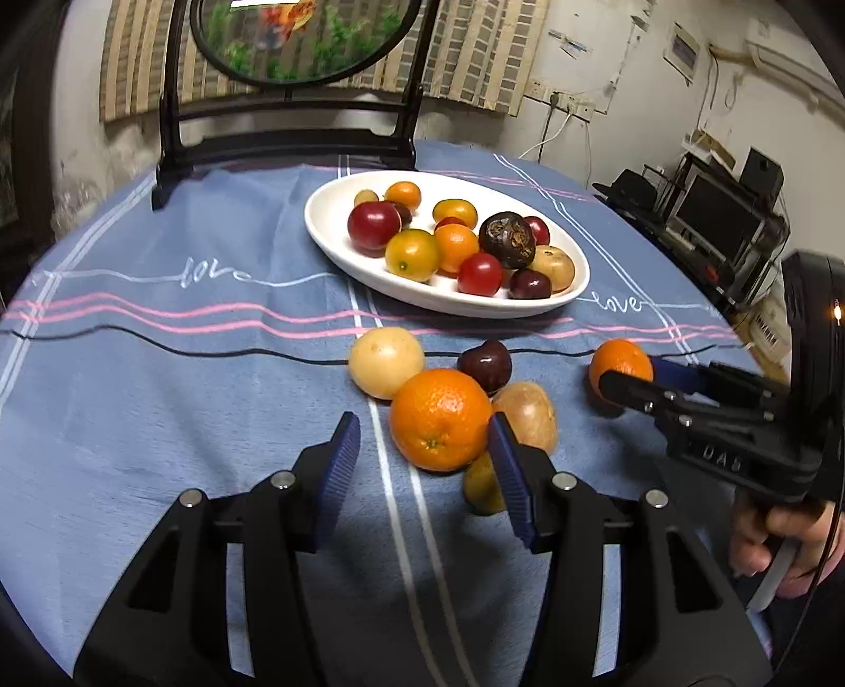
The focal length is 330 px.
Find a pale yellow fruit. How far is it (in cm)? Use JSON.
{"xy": [384, 362], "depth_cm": 15.2}
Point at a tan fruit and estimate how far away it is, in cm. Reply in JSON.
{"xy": [526, 415], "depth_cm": 13.5}
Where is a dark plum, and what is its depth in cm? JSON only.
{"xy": [485, 365], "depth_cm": 17.3}
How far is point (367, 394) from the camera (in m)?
0.169
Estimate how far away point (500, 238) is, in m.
0.223
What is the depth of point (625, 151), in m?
1.087
